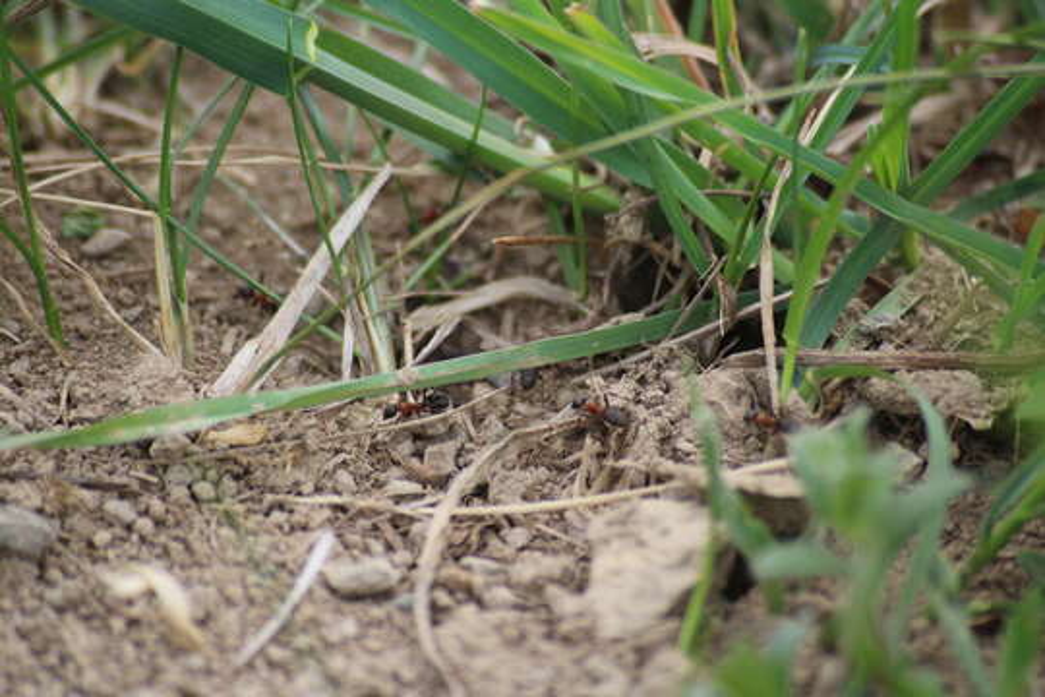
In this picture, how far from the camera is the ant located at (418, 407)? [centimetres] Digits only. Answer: 17.4
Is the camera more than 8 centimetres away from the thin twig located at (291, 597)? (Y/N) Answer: Y
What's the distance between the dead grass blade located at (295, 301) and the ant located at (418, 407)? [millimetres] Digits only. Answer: 19
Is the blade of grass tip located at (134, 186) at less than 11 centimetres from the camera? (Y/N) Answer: N
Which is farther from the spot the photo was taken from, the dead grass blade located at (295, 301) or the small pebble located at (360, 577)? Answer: dead grass blade
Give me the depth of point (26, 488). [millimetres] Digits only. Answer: 154
